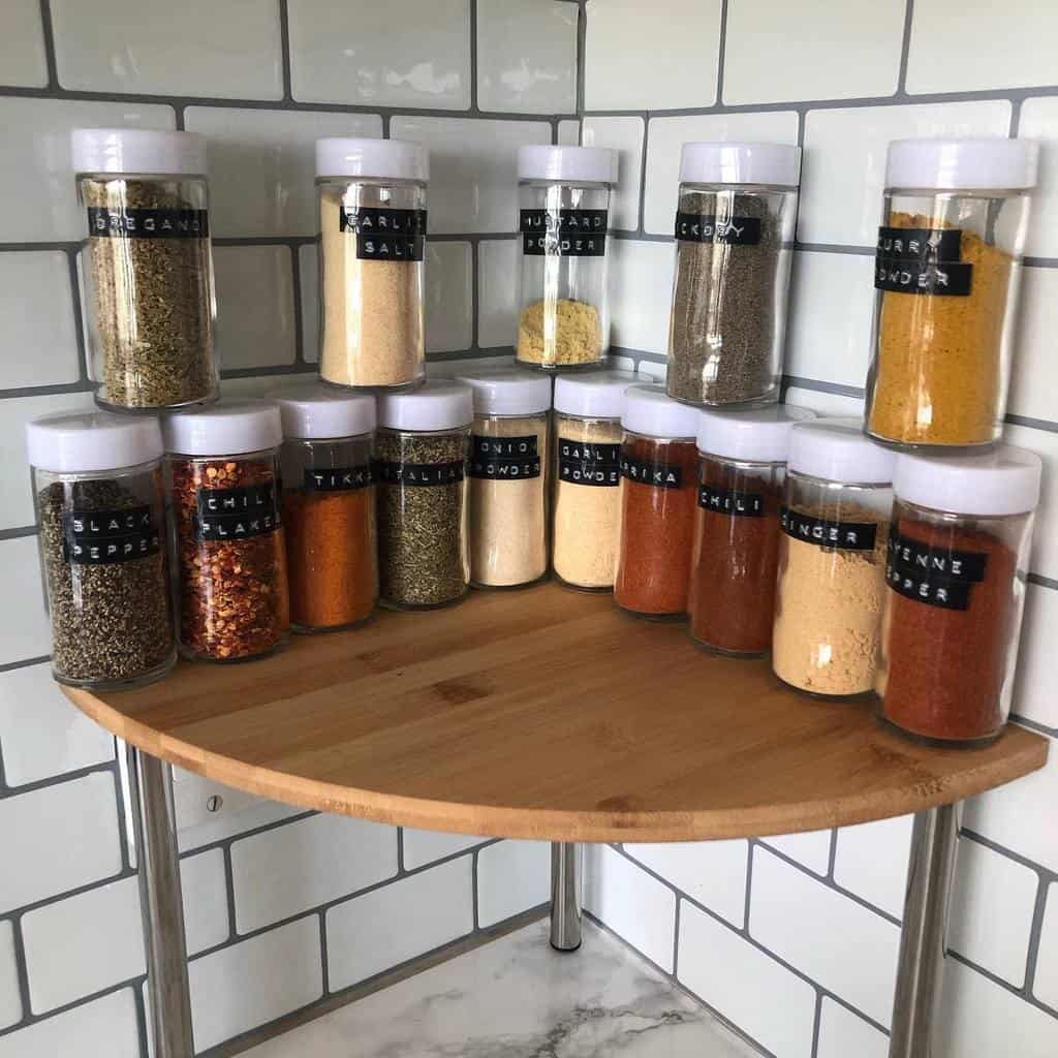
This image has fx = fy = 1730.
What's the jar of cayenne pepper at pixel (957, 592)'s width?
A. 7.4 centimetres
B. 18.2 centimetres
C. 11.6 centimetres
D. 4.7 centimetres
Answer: D
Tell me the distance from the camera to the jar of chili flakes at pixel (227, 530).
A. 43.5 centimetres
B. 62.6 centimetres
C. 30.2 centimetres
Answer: B
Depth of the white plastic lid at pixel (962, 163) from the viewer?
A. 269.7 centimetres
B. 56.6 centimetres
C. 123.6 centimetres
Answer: B
